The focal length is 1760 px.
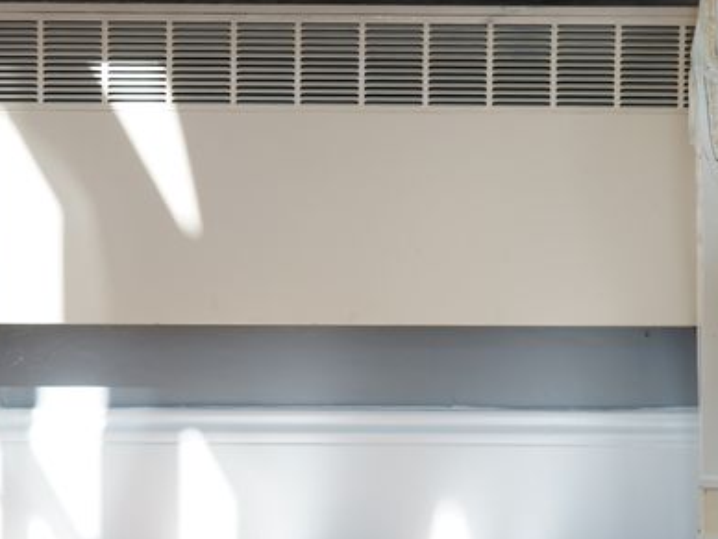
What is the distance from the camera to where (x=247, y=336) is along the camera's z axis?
2733mm

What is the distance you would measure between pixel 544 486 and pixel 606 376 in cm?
20

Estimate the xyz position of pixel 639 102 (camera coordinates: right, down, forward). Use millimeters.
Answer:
(409, -243, 2581)

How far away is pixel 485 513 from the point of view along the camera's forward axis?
107 inches

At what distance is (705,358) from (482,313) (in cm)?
33

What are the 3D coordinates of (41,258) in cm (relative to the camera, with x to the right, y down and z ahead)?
(-46, -2, 255)

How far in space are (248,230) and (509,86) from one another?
436 millimetres

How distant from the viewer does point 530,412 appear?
2.74m

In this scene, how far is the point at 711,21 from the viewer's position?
2.44m

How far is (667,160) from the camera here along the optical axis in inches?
101

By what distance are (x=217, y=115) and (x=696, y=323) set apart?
0.76 meters

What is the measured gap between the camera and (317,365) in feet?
8.99

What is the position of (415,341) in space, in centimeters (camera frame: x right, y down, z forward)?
(9, 11, 274)

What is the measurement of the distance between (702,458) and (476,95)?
616 mm

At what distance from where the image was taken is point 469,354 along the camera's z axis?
9.02 feet

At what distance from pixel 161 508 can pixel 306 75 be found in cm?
70

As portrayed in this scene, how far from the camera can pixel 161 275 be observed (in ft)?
8.42

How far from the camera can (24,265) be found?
2554 millimetres
